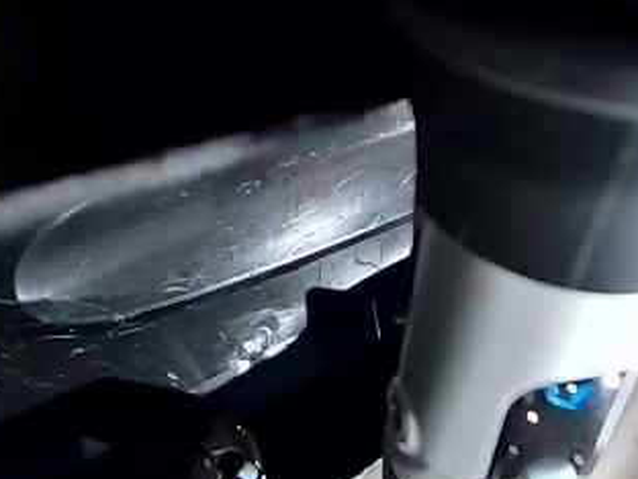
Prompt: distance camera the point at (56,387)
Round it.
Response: 0.11 meters

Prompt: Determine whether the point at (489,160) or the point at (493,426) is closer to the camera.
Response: the point at (489,160)

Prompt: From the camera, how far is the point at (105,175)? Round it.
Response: 0.09 meters

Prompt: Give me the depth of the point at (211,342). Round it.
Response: 0.12 meters

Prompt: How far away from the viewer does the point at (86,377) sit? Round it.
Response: 0.11 meters

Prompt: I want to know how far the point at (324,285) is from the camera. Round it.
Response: 0.13 meters

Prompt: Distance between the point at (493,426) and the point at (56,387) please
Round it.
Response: 0.07 meters

